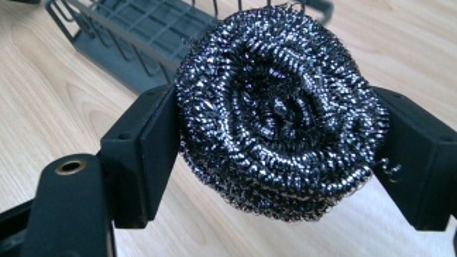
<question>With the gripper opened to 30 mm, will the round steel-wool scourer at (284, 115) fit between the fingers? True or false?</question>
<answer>false</answer>
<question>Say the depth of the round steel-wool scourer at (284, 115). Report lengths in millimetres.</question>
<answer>84 mm</answer>
